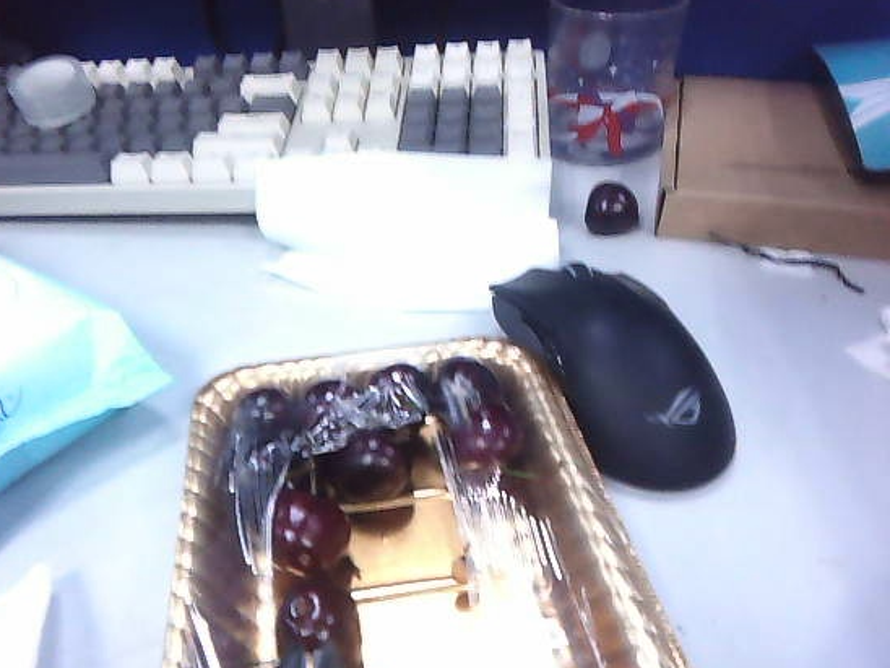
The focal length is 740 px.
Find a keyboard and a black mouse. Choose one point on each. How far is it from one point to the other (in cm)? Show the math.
Keyboard: at (172, 140), depth ≈ 43.0 cm
Black mouse: at (639, 381), depth ≈ 26.1 cm
Gap across the image ≈ 25.2 cm
Depth gap = 43.0 − 26.1 = 16.9 cm
Total distance = √(gap across the image² + depth gap²) = √(25.2² + 16.9²) = 30.3 cm
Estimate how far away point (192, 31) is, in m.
0.58
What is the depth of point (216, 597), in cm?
22.7
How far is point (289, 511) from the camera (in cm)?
23.3
